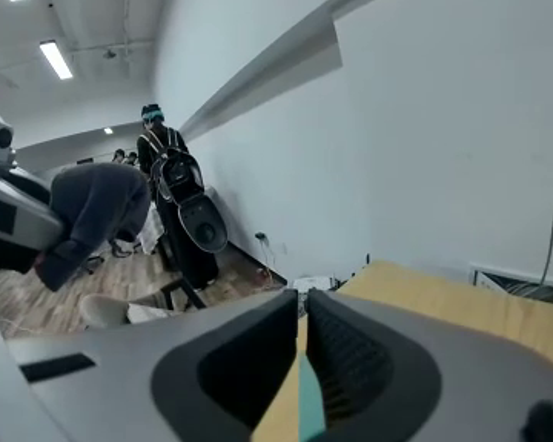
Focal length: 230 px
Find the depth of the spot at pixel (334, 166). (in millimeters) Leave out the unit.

936

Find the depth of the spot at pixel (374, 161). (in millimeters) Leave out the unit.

649

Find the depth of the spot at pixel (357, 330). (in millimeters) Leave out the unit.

75

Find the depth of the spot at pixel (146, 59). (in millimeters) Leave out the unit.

3279

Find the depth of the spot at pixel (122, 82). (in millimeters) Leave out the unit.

3624

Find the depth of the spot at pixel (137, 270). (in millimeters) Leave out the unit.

2804

